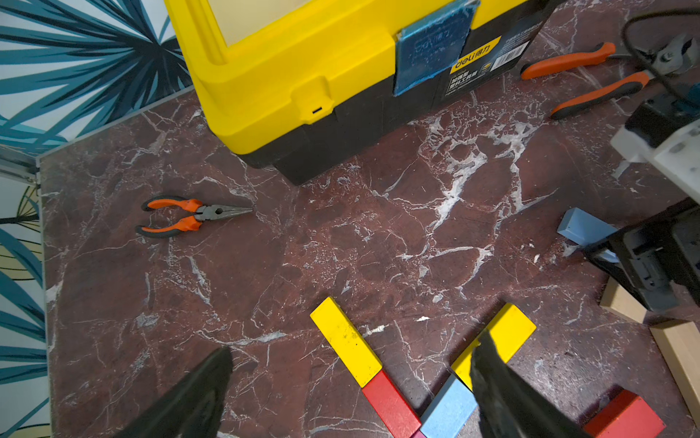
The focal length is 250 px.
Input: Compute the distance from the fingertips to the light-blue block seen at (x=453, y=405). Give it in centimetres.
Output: 22.0 centimeters.
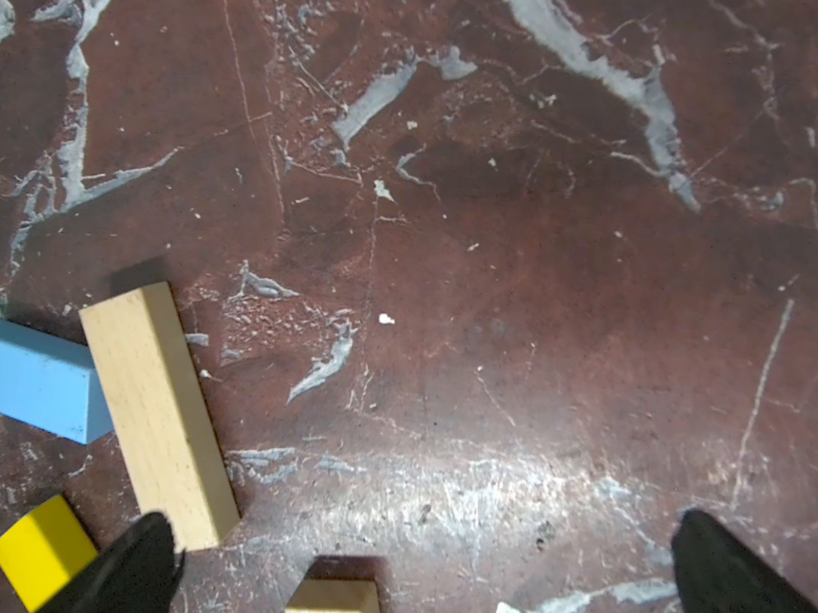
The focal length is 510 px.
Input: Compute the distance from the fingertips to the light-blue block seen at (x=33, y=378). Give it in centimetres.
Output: 17.7 centimeters.
